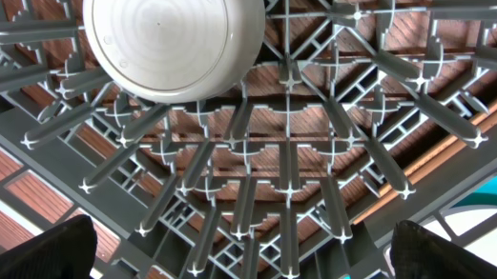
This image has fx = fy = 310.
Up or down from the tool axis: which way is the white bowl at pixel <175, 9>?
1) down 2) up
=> 2
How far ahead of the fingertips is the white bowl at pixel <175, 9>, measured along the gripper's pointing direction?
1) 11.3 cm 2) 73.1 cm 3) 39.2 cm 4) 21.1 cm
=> 1
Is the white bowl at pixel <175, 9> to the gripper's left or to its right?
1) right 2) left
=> 2
